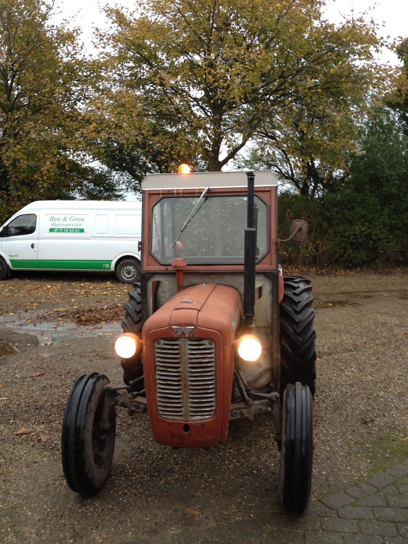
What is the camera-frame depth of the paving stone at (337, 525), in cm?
317.0
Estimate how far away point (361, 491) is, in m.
3.580
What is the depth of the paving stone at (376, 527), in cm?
313.9
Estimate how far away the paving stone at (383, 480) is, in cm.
372.7
